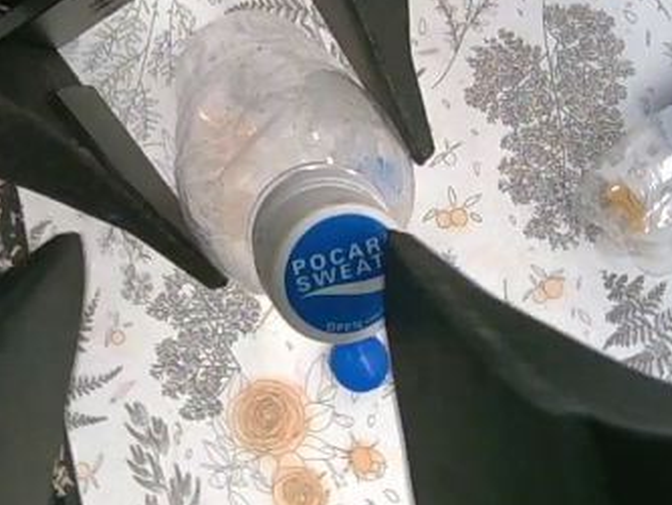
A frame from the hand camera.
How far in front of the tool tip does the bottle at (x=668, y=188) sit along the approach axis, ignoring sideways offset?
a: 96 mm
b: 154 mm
b: 154 mm
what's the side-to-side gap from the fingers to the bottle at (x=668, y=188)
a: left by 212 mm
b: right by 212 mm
b: right by 212 mm
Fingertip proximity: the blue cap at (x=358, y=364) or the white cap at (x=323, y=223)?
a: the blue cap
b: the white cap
b: the white cap
